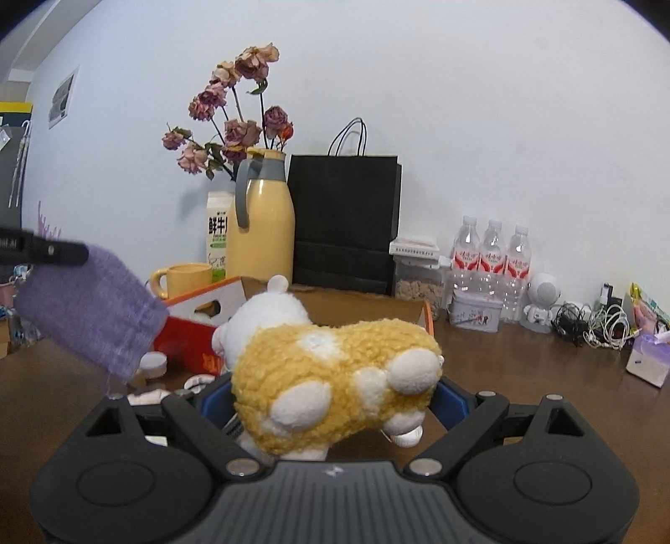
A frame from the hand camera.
Out of the point at column 208, row 115 and the point at column 363, row 406, closest to the camera is the point at column 363, row 406.
The point at column 329, row 235 lies at roughly sixty-seven centimetres from the camera.
A string stretched from the point at column 264, row 272 to the point at column 363, row 406 would measure fifty-one centimetres.
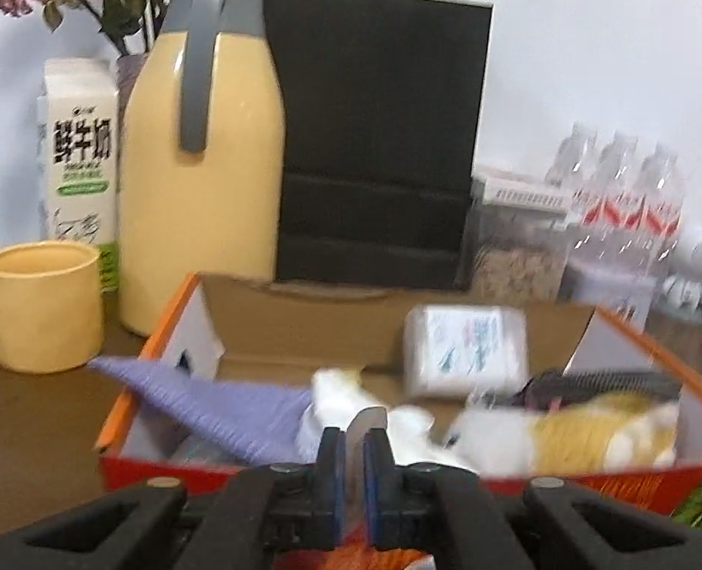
Out of the point at column 79, row 449 and the point at column 19, row 359, closest to the camera is the point at column 79, row 449.
The point at column 136, row 116 lies at roughly forty-one centimetres from the camera.
A string stretched from the point at column 87, row 282 to the point at column 603, row 157 would measure sixty-two centimetres.
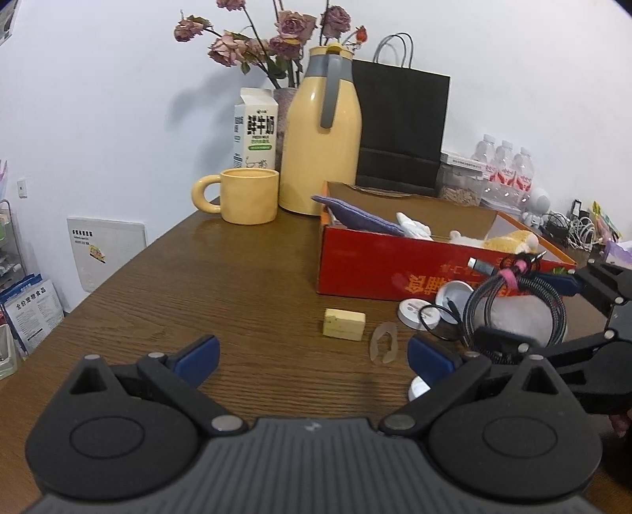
Out of the point at column 106, row 183 and the point at column 369, row 219, closest to the camera is the point at column 369, row 219.
The point at column 396, row 228 lies at roughly twenty-five centimetres from the camera.
A string stretched from the point at column 106, row 183 to the point at column 421, row 251 would measure ninety-nine centimetres.
